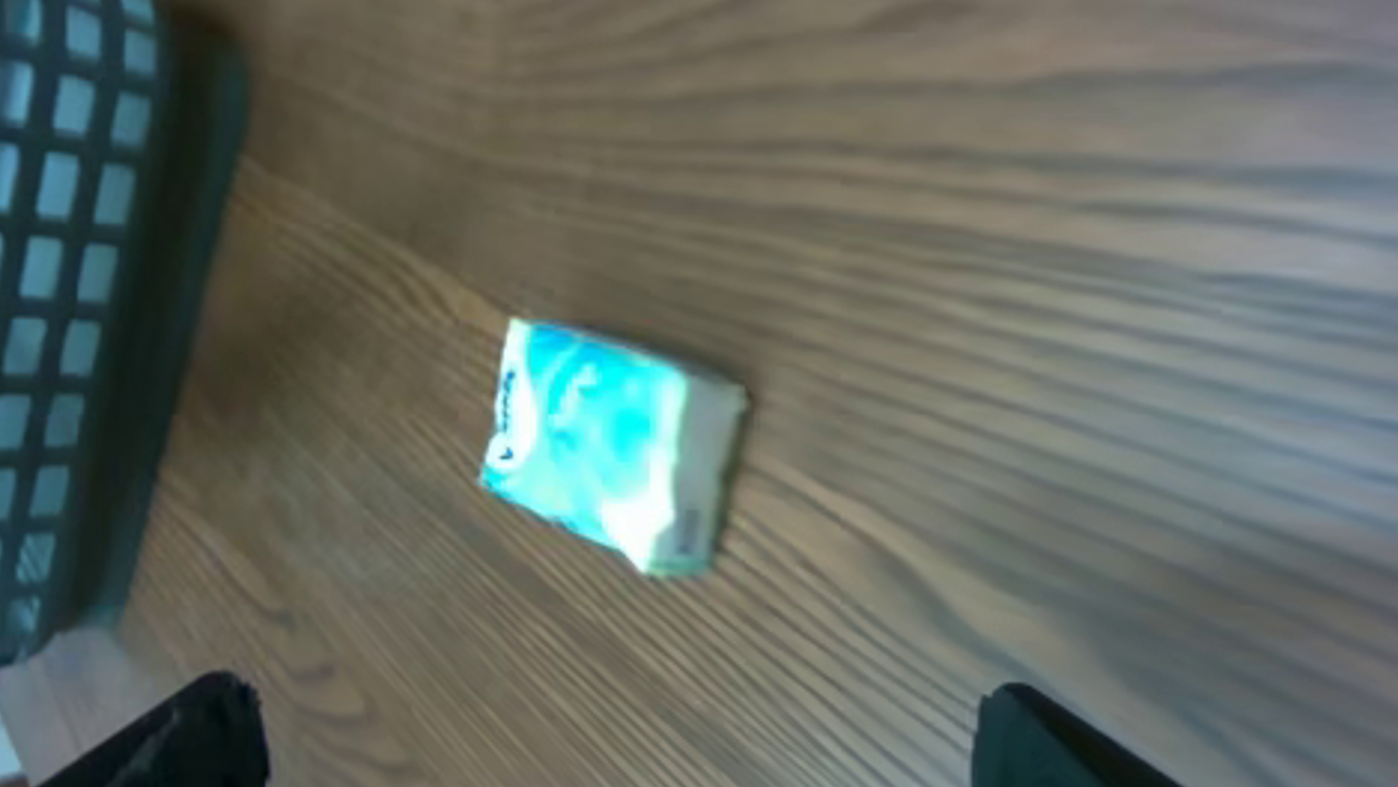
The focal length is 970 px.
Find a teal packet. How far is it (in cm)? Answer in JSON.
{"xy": [612, 439], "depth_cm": 24.2}
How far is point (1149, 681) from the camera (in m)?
0.19
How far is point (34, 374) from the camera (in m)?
0.42
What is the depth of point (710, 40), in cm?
27.1
